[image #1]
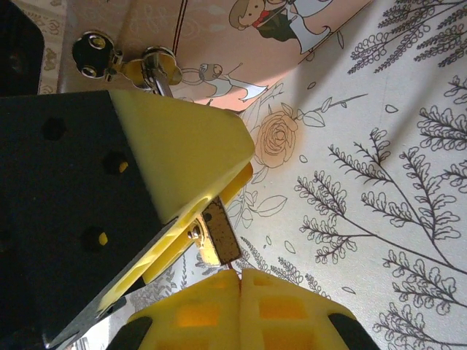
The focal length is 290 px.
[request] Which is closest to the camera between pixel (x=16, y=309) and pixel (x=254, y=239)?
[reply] Of pixel (x=16, y=309) and pixel (x=254, y=239), the camera is closer to pixel (x=16, y=309).
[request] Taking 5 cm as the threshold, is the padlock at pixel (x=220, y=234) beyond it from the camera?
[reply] Yes.
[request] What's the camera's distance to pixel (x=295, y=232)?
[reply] Measured from the camera, pixel (x=295, y=232) is 11.7 cm away.
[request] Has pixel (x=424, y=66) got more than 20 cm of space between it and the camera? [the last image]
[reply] No.
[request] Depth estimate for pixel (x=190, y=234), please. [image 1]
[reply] The camera is separated from pixel (x=190, y=234) by 9.6 cm.
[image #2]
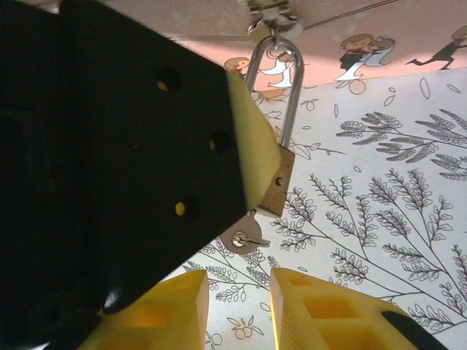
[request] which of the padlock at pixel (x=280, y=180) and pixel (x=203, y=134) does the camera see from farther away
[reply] As for the padlock at pixel (x=280, y=180) and pixel (x=203, y=134), the farther away is the padlock at pixel (x=280, y=180).
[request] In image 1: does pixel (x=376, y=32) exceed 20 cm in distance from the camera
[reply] No.
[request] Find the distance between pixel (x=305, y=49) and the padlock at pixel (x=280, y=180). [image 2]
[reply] A straight line from pixel (x=305, y=49) to the padlock at pixel (x=280, y=180) would be 7.2 cm long.
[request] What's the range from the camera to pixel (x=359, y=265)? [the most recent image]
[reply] The distance between the lens and pixel (x=359, y=265) is 14.2 cm.
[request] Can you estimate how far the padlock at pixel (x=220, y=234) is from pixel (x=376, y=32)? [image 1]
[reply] A string stretched from pixel (x=376, y=32) to the padlock at pixel (x=220, y=234) would measure 8.4 cm.
